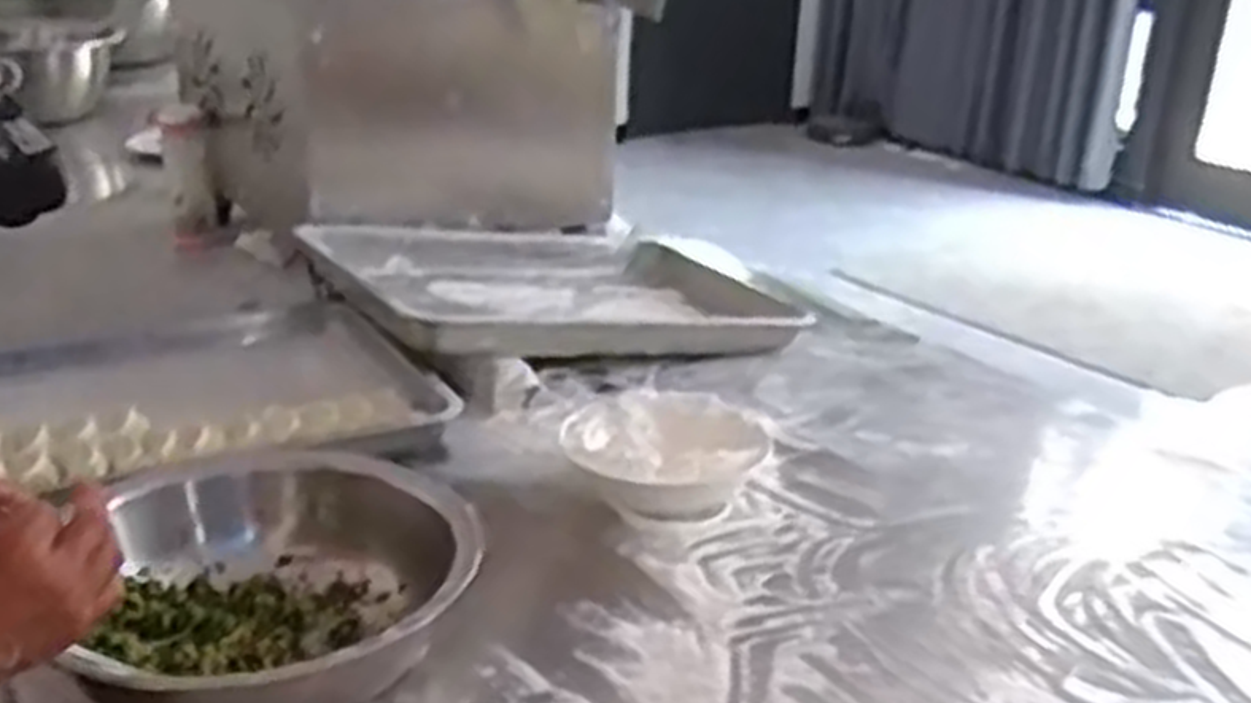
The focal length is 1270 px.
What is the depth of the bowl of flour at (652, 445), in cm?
107.6
